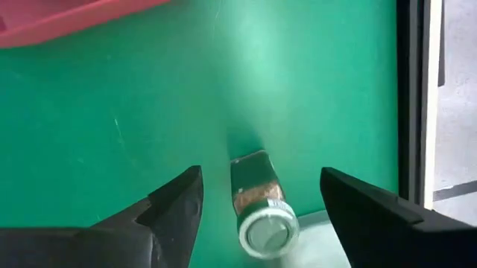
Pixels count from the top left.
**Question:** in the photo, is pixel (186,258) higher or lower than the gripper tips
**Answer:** lower

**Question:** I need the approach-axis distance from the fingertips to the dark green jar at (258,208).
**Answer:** about 1.7 inches

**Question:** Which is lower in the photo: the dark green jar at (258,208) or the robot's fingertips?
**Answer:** the dark green jar at (258,208)

